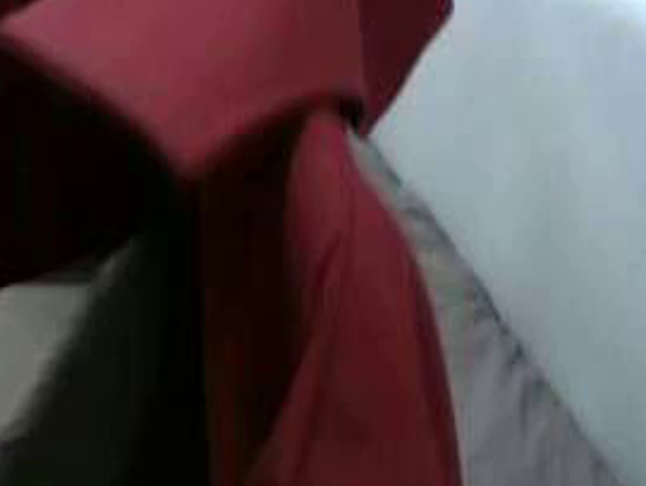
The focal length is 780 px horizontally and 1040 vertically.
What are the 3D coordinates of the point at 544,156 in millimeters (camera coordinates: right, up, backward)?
(272, 79, -936)

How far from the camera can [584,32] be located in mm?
847

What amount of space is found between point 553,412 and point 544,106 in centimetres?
27.7

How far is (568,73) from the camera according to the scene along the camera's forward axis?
2.879 ft

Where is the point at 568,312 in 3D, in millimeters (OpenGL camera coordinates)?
(297, -63, -920)

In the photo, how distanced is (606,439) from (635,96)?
0.956 ft

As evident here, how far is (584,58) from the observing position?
2.792 ft

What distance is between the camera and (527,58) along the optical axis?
944 mm

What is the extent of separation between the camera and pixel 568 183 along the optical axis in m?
0.90

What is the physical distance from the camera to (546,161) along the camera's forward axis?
93.2cm

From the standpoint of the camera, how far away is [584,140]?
86.6cm

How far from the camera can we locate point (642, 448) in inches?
31.72

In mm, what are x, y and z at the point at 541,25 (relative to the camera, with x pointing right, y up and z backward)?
(262, 195, -912)

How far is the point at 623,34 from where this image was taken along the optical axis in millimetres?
798
